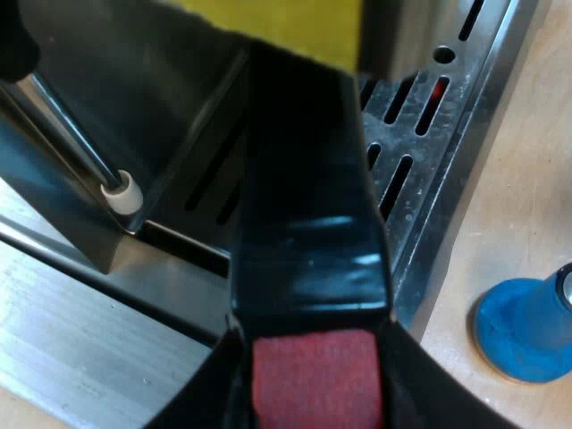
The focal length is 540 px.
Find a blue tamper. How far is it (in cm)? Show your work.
Location: (523, 330)
Endpoints: (521, 278), (521, 380)
Apparent span = 380 - 278 = 102 px
Actual span ≈ 4.9 cm
Distance from the camera = focal length · actual span / apparent span = 540 · 4.9 / 102 = 25.9 cm
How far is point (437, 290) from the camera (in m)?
0.26
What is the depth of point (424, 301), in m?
0.23
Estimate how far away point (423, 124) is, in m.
0.26
